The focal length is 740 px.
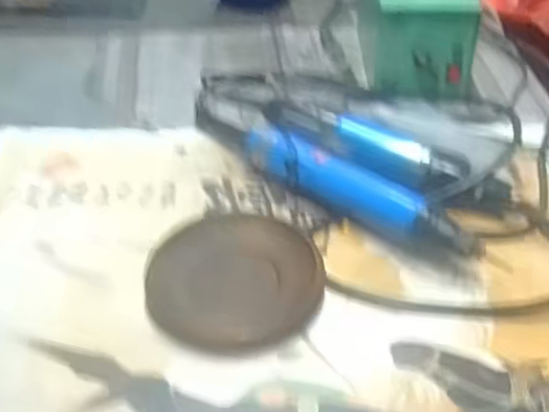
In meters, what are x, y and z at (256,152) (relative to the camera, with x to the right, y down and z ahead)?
(-0.014, -0.042, 0.589)

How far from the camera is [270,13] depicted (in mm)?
830

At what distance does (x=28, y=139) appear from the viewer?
24.55 inches

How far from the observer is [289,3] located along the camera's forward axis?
0.843m

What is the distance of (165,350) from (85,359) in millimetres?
47

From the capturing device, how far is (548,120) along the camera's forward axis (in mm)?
666

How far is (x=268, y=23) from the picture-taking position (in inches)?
31.90

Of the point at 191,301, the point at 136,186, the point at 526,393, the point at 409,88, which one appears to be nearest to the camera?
the point at 526,393

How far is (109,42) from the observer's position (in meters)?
0.776

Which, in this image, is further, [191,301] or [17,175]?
[17,175]

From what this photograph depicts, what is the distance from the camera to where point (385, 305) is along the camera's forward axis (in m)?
0.499

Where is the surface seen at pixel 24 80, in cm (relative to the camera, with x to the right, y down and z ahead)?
(-23.2, -11.8, 72.6)

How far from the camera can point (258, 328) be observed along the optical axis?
1.584ft

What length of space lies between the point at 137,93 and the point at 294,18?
0.696 ft

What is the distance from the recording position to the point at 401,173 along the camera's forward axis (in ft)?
1.855

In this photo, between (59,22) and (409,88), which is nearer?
(409,88)

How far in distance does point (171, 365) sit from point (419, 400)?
15.4 cm

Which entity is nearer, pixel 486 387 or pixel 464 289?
pixel 486 387

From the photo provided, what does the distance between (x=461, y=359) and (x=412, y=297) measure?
0.193 feet

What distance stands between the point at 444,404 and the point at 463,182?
0.190 metres

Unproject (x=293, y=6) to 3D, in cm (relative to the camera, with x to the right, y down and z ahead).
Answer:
(2.3, -22.4, 83.4)

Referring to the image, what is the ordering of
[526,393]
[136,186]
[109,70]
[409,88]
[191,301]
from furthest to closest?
[109,70] > [409,88] > [136,186] > [191,301] > [526,393]

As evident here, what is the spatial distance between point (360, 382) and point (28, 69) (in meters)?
0.472
